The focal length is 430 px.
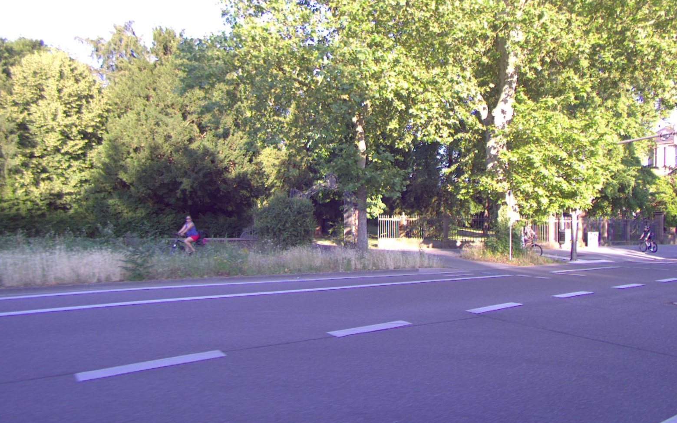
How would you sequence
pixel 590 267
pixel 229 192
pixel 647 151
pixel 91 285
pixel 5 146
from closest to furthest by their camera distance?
pixel 91 285, pixel 590 267, pixel 5 146, pixel 229 192, pixel 647 151

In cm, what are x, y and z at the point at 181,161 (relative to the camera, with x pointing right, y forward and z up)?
(-976, 2616, 297)

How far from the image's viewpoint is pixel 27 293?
812cm

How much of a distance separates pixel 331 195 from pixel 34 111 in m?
28.4

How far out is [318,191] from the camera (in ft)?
126

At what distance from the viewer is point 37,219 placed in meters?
25.0

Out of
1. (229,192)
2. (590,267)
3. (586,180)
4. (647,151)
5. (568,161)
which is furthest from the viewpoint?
(647,151)

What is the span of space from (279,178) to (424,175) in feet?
64.7

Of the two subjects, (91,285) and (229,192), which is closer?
(91,285)

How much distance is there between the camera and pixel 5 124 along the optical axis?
24.5 metres

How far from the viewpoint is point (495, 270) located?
14.4 metres

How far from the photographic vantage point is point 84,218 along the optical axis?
26.4 m

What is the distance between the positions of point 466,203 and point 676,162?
187ft

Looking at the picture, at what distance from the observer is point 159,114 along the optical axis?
30.0 meters

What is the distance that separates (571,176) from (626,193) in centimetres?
1736

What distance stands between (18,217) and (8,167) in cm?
407

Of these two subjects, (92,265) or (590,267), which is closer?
(92,265)

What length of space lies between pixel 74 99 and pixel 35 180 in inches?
243

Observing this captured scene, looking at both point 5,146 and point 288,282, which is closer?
point 288,282

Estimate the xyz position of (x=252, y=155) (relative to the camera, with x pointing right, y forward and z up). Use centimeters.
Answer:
(-683, 3371, 427)

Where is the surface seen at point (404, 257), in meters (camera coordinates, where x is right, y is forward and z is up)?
(2.32, 15.20, -1.56)

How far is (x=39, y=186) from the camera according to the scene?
24.9 m

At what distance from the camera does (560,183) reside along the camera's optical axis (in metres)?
18.7
